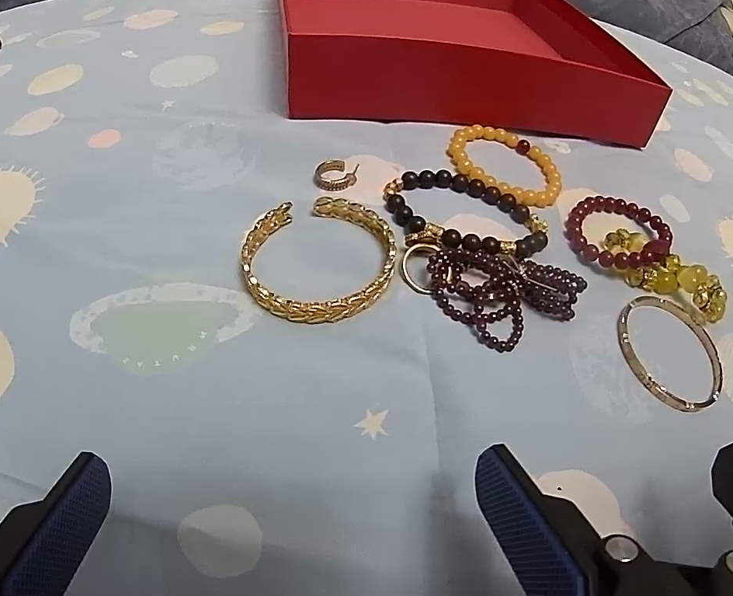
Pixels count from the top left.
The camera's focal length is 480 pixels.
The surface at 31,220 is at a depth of 0.183 metres.
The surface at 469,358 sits 0.165 metres from the camera.
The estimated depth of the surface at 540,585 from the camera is 0.078 metres.
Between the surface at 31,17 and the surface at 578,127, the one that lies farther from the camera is the surface at 31,17.
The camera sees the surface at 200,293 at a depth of 0.172 metres.
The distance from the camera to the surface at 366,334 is 0.167 metres.
